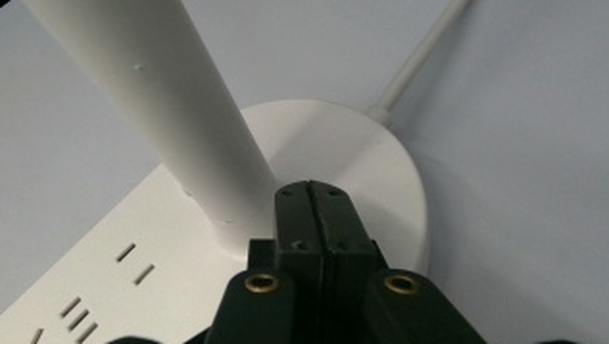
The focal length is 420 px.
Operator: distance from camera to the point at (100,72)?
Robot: approx. 72 millimeters
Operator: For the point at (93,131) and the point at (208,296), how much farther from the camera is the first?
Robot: approx. 109 millimeters
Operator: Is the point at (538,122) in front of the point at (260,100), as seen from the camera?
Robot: yes
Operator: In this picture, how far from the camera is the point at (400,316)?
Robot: approx. 61 millimeters
